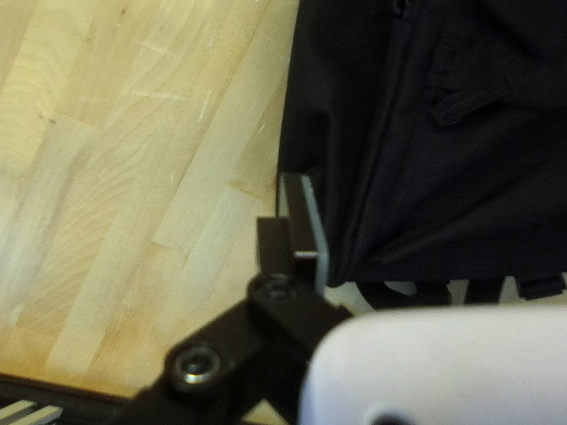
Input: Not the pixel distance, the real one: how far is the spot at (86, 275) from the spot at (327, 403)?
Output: About 283 mm
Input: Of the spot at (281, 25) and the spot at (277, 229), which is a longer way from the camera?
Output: The spot at (281, 25)
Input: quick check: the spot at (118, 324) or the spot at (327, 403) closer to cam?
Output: The spot at (327, 403)
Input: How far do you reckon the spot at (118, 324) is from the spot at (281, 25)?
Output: About 222 mm
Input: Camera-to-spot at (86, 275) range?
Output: About 327 mm
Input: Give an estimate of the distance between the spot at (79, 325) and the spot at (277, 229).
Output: About 250 mm
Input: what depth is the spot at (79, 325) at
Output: About 340 mm
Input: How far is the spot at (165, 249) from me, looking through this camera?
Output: About 338 mm
